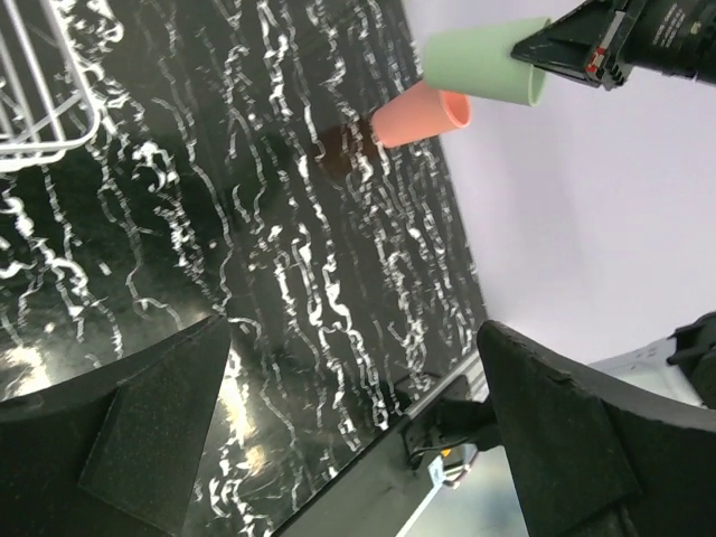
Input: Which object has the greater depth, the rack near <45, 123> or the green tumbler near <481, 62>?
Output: That would be the green tumbler.
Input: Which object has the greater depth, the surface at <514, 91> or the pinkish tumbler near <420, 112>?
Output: That would be the pinkish tumbler near <420, 112>.
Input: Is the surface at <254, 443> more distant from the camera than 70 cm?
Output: Nope.
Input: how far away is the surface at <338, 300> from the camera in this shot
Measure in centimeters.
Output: The camera is 55 cm from the surface at <338, 300>.
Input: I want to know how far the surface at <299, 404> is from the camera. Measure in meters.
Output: Approximately 0.48 m.
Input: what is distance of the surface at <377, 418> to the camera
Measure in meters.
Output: 0.57 m.
